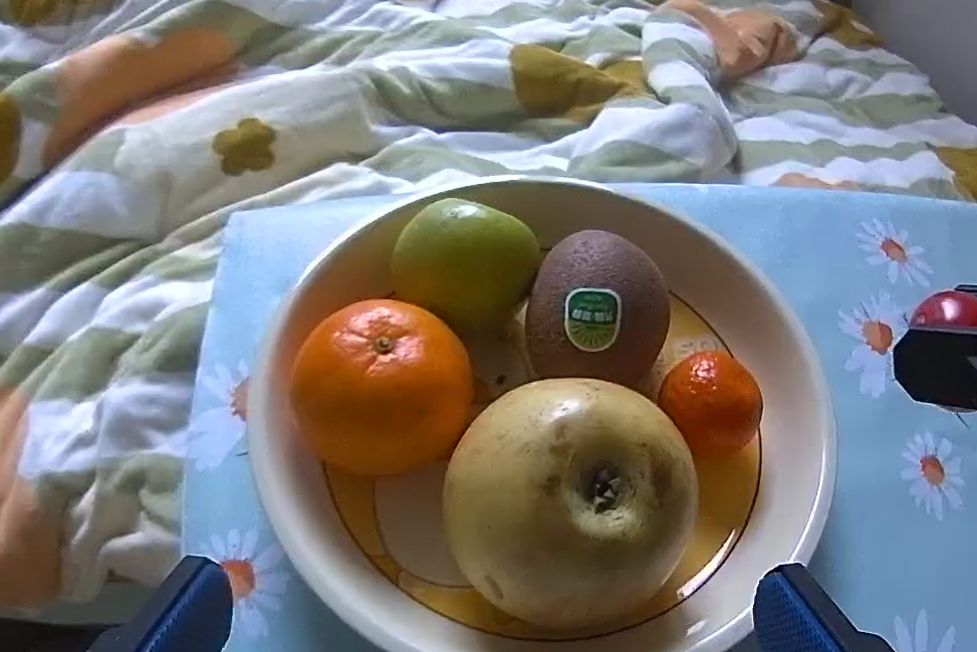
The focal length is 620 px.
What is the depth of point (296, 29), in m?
0.683
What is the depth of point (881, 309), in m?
0.272
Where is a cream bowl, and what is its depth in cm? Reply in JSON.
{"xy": [792, 416], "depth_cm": 20.7}
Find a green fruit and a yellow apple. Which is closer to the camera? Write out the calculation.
Green fruit: at (466, 262), depth: about 20.7 cm
Yellow apple: at (568, 503), depth: about 14.4 cm
Comparison: 14.4 < 20.7
Closer: yellow apple
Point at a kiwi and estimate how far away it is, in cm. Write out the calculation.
Location: (598, 307)
Edges: (529, 300), (669, 313)
Span in the image = sqrt((669 - 529)^2 + (313 - 300)^2) = 141 px
Actual span: about 4.9 cm
Depth = focal length * actual span / span in the image = 620 * 4.9 / 141 = 21.5 cm
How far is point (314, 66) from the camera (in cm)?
67.3
